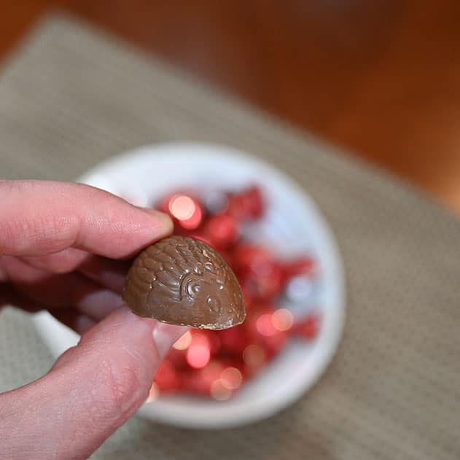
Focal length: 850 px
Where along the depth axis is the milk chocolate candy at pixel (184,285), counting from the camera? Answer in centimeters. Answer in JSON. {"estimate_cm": 25.6}
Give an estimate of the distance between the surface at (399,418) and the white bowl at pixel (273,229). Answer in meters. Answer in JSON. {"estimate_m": 0.106}
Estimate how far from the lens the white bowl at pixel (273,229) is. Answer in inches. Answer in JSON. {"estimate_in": 15.7}
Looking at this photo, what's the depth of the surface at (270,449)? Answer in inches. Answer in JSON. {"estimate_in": 15.3}
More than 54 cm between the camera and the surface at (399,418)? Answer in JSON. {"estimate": false}
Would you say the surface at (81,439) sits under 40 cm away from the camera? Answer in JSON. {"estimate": true}
